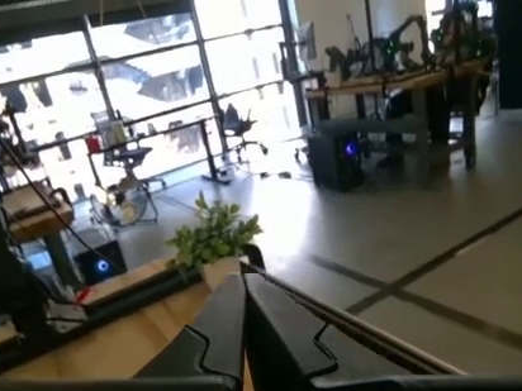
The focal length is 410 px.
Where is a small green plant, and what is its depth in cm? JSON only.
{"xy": [207, 242], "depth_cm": 68.6}
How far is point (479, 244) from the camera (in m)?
2.323
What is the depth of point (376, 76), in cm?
332.8
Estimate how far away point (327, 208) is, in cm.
340.3
